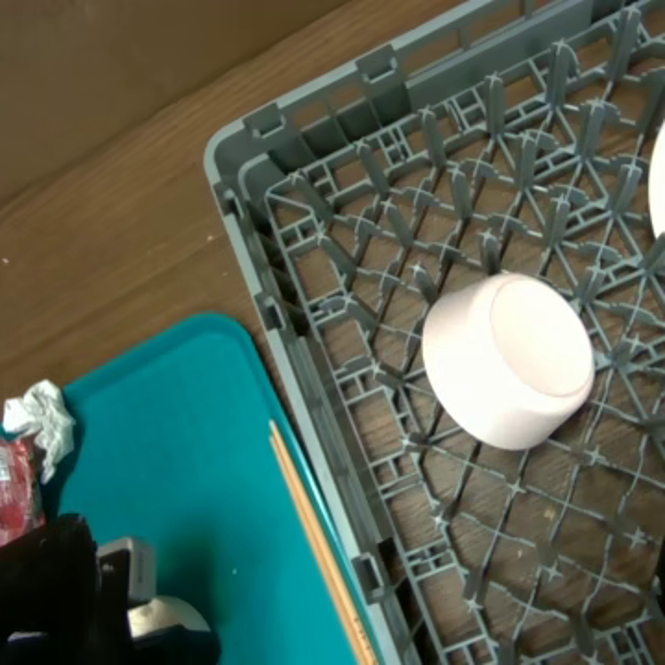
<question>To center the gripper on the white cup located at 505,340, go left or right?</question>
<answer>Right.</answer>
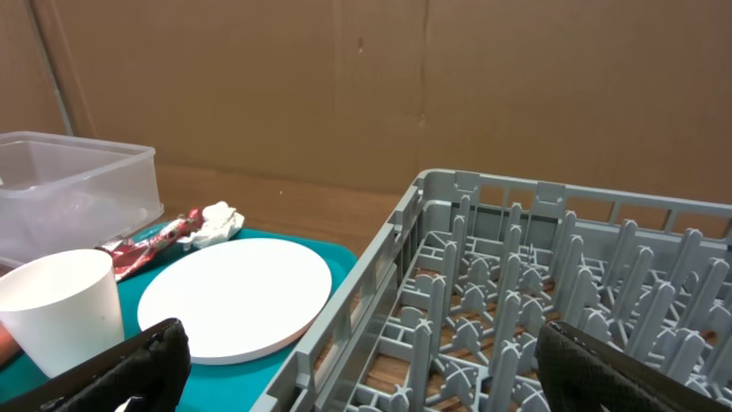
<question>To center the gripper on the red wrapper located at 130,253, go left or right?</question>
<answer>Left.</answer>
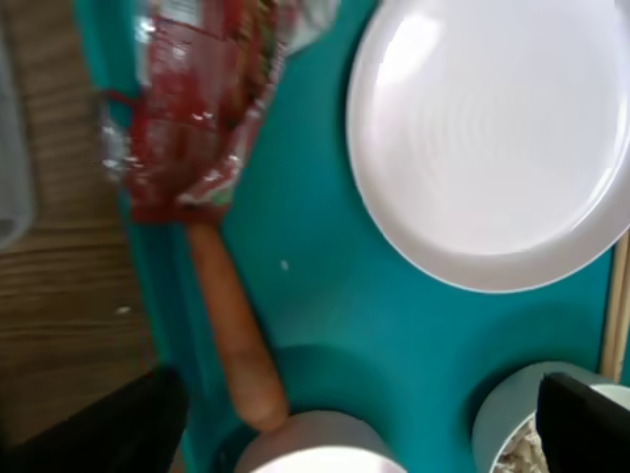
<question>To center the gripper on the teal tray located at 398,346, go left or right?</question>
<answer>Right.</answer>
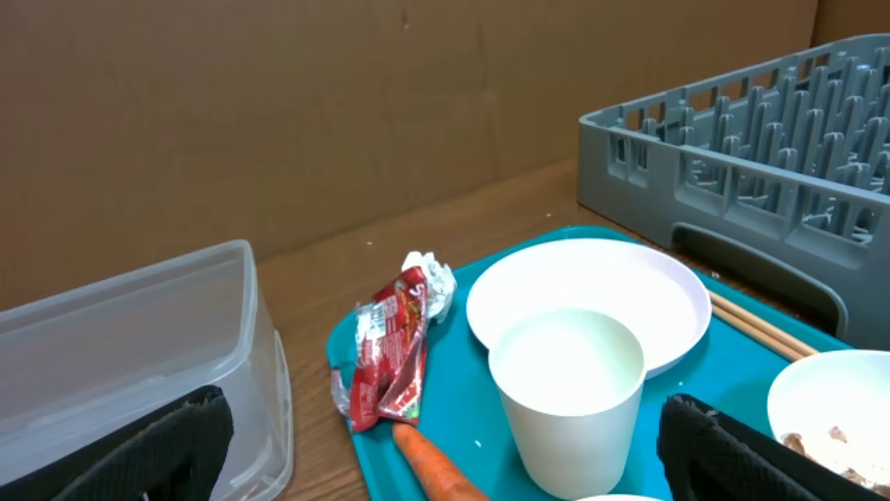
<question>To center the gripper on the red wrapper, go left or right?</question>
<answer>Left.</answer>
